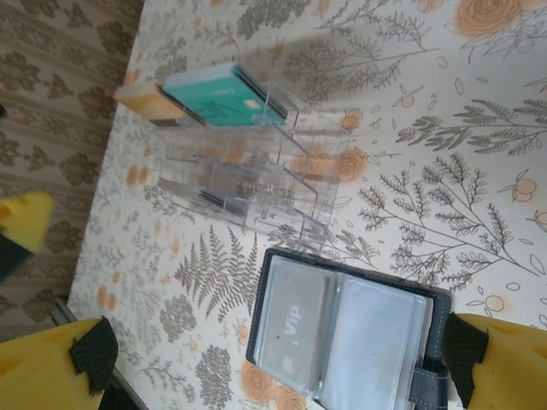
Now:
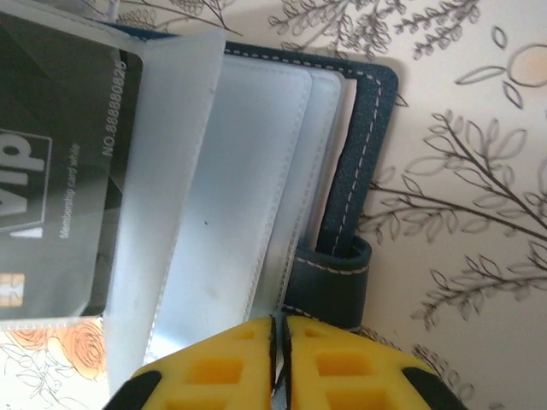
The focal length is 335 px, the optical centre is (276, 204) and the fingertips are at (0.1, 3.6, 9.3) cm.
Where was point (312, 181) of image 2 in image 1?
[418, 340]
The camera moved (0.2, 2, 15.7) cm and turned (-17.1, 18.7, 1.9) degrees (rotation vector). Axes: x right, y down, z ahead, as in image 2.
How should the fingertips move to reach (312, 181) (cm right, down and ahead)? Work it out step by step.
In image 1: (418, 340)
Lens distortion: small
Corrected for the turn = (418, 340) rotated by (17.1, -18.7, -1.9) degrees = (298, 224)
Parallax in y = 224 - 181 = 43 px
Pixels from centre = 224 - 204 = 20 px
Depth = (focal length * move down - pixels from centre * move ahead) / parallax = (335 * 2 - 20 * 15.7) / 43 = (670 - 314) / 43 = 356 / 43 = 8.3 cm
Right of the camera = (x - centre x) * depth / focal length = (312 - 276) * 8.3 / 335 = 0.9 cm
Down from the camera = (y - centre y) * depth / focal length = (181 - 204) * 8.3 / 335 = -0.6 cm
From the fingertips = (right, down, depth) - fingertips = (0.9, -0.6, 8.3) - (0.1, 3.6, 9.3) = (0.8, -4.2, -1.0) cm
Between the fingers? no
